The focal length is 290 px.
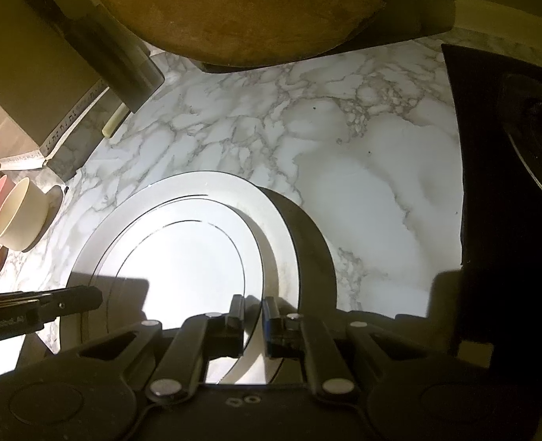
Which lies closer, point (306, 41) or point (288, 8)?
point (288, 8)

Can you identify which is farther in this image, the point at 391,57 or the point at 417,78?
the point at 391,57

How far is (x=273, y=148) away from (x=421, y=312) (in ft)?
0.618

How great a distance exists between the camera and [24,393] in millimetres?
37

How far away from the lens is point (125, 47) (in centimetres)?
37.8

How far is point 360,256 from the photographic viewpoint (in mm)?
189

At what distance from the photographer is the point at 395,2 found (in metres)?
0.274

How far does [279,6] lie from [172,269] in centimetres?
31.1

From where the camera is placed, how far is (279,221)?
0.533ft

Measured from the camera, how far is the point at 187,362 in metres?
0.064

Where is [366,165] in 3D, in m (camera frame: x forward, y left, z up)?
(0.227, -0.078, 0.044)

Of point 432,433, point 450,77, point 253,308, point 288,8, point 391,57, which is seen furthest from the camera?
point 391,57

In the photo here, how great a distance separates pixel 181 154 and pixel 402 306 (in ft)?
0.862

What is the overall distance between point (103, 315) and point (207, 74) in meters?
0.375

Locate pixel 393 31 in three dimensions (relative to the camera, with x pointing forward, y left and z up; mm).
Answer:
(313, -170, 257)

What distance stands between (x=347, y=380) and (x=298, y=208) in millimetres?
171

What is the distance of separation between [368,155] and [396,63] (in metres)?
0.166

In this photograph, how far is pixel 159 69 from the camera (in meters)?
0.439

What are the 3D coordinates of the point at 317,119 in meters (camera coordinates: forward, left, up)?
(0.274, -0.046, 0.099)

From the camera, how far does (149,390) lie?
51 millimetres

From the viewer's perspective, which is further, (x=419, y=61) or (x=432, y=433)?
(x=419, y=61)

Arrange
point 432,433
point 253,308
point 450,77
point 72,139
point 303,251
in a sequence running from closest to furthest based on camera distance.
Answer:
point 432,433 → point 253,308 → point 303,251 → point 450,77 → point 72,139

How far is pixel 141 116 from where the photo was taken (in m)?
0.403
